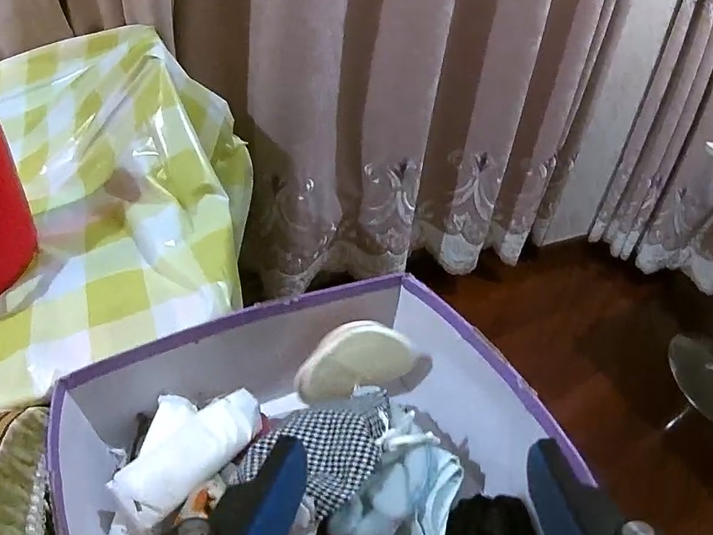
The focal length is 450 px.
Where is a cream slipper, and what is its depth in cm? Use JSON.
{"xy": [353, 355], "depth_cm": 34.8}
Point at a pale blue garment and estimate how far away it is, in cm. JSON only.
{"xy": [405, 502], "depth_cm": 27.5}
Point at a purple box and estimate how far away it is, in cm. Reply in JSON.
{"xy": [481, 403], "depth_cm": 34.6}
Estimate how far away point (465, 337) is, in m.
0.346
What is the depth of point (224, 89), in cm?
67.4
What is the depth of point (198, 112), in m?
0.421
